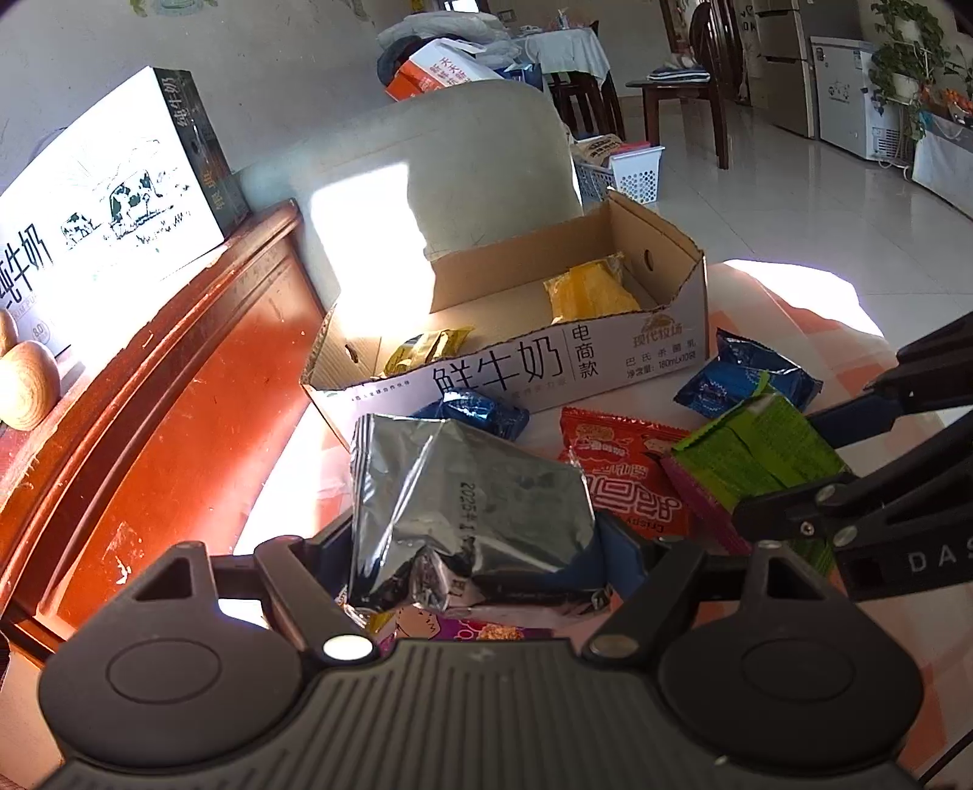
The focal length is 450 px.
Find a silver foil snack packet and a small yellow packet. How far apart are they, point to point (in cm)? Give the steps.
Silver foil snack packet: at (461, 519), depth ≈ 12.0 cm
Small yellow packet: at (589, 289), depth ≈ 33.8 cm
Offset across the image ≈ 15.3 cm
Depth offset = 33.8 - 12.0 = 21.8 cm
Straight-line distance = √(offset across the image² + depth offset²) = √(15.3² + 21.8²) = 26.6 cm
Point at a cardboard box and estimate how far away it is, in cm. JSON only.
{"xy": [491, 289], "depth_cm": 46.1}
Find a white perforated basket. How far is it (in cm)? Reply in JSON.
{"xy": [633, 171], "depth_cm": 131.5}
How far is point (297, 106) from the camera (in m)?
1.029
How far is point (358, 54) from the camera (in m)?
1.379
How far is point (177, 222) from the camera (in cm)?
31.8
